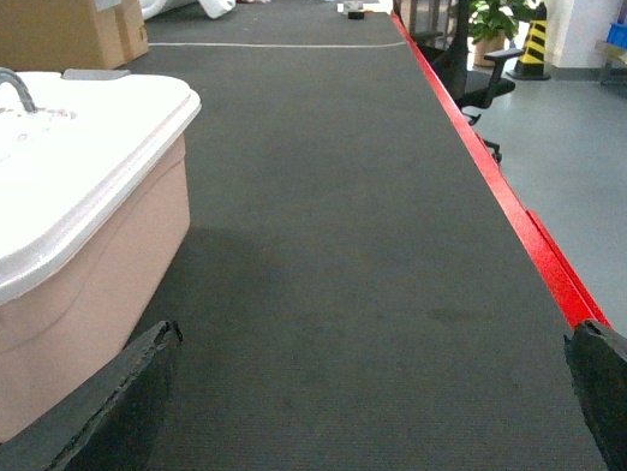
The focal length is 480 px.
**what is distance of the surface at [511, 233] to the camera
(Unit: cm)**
53.4 cm.

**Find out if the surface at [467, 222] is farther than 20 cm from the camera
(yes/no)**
Yes.

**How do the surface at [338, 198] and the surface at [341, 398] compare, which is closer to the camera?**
The surface at [341, 398].

